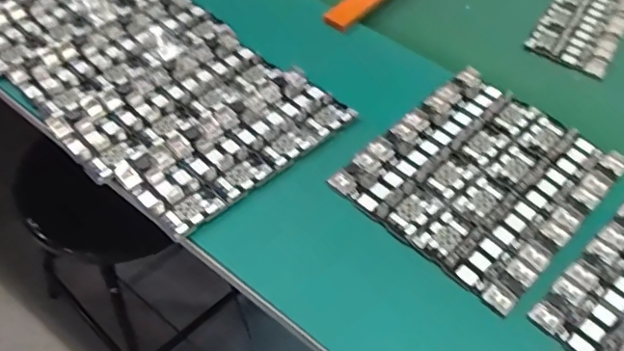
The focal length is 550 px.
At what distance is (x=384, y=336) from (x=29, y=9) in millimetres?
541

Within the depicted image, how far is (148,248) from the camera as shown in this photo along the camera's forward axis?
0.818 metres

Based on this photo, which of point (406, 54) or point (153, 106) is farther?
point (406, 54)

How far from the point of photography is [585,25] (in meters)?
0.700

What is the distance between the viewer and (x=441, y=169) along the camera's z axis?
52.6cm

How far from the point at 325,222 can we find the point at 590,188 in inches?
10.09

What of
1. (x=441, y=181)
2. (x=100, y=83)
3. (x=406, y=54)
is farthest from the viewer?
(x=406, y=54)

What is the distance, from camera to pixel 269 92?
58.5 cm

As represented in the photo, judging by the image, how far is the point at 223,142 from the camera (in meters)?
0.539

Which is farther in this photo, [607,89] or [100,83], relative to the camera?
[607,89]

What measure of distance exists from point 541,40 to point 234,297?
0.699m

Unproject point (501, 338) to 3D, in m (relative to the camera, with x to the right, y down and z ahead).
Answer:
(0.155, 0.134, 0.434)

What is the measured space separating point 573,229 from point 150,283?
3.366 ft

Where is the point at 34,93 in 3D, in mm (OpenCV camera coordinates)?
(-280, -81, 568)

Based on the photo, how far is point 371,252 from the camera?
48.1 cm

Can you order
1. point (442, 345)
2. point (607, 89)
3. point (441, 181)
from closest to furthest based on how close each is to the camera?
point (442, 345)
point (441, 181)
point (607, 89)

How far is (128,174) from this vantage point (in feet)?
1.681

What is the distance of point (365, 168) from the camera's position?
0.527 metres

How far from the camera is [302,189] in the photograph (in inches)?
20.10

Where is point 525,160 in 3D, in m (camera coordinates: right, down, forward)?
(0.208, -0.013, 0.535)

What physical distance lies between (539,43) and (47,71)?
1.822 feet

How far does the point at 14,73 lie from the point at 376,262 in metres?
0.419

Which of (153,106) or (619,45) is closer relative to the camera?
(153,106)
